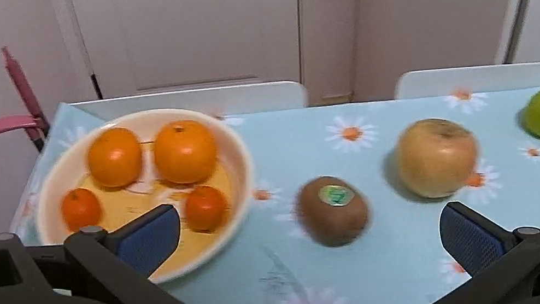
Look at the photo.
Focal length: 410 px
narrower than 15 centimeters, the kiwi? yes
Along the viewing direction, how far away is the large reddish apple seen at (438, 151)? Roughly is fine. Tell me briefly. About 32 centimeters.
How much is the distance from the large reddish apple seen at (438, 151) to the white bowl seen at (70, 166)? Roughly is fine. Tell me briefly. Just about 34 centimeters.
